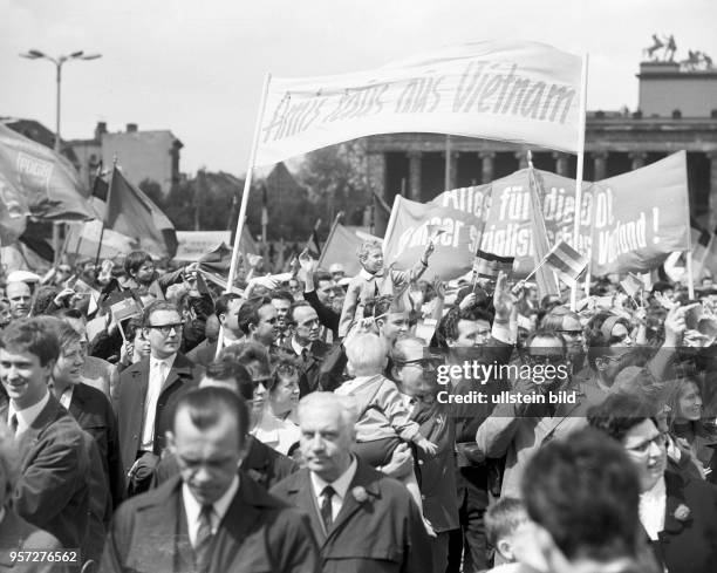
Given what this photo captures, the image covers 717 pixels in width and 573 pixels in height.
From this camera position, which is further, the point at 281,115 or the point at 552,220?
the point at 552,220

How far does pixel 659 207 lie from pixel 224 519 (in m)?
12.3

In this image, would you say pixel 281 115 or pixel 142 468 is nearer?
pixel 142 468

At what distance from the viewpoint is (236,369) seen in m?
4.90

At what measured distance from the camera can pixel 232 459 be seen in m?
3.58

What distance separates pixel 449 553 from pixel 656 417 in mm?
2968

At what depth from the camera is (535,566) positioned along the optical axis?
3.38m

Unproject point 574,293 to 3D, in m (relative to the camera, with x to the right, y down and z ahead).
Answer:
(1.52, 0.05, 9.98)

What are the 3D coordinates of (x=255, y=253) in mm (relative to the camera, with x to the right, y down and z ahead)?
(-1515, -485, 20922)

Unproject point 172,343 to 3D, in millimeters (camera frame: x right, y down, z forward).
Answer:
(-940, 291, 7168)

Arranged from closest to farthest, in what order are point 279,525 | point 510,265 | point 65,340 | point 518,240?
point 279,525, point 65,340, point 510,265, point 518,240

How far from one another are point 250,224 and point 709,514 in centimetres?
6932

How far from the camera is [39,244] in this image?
18.1m

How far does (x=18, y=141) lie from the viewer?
17375mm

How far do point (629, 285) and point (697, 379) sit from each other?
9.59m

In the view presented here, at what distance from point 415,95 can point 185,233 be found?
16.9m

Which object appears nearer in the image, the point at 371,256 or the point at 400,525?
the point at 400,525

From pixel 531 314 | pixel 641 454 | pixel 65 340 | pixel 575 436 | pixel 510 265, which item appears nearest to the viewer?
pixel 575 436

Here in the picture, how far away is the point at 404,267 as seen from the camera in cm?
1440

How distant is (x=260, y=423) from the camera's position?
586cm

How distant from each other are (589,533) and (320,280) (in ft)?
27.4

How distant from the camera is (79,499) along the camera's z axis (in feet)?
15.8

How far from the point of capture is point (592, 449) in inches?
107
